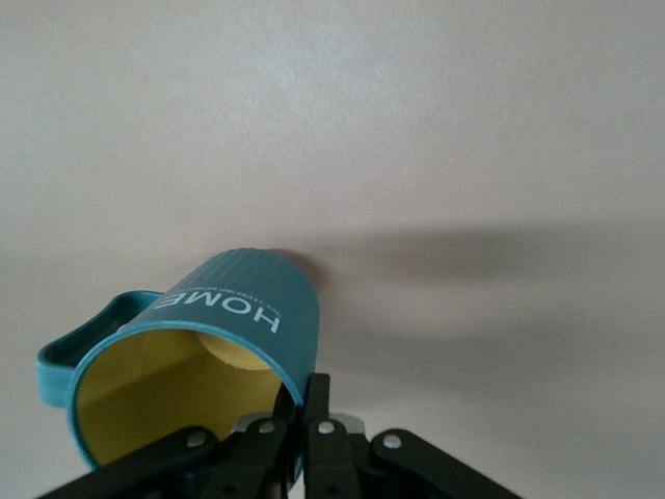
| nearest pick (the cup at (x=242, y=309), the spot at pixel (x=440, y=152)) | the cup at (x=242, y=309) |
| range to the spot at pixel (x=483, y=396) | 9.6 inches |
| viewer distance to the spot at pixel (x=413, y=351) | 9.6 inches |
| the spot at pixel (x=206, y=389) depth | 8.0 inches |
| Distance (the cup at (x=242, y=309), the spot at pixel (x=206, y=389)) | 3.5 inches |
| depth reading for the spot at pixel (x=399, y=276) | 9.2 inches |
